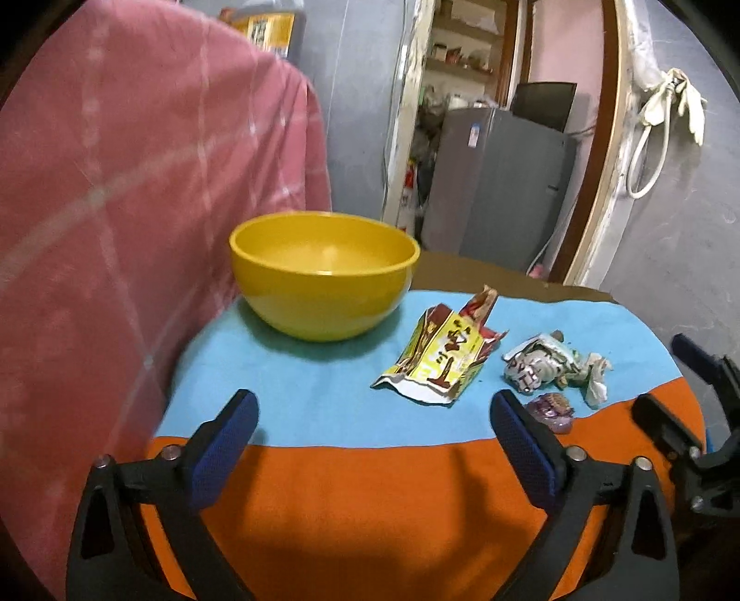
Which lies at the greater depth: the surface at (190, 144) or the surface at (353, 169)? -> the surface at (353, 169)
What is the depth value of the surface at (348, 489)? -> 11.3cm
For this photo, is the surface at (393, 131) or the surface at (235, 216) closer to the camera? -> the surface at (235, 216)
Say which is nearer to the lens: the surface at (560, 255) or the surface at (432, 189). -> the surface at (560, 255)
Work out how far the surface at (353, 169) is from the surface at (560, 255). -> 81.9cm
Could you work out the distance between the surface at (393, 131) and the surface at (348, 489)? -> 68.2cm
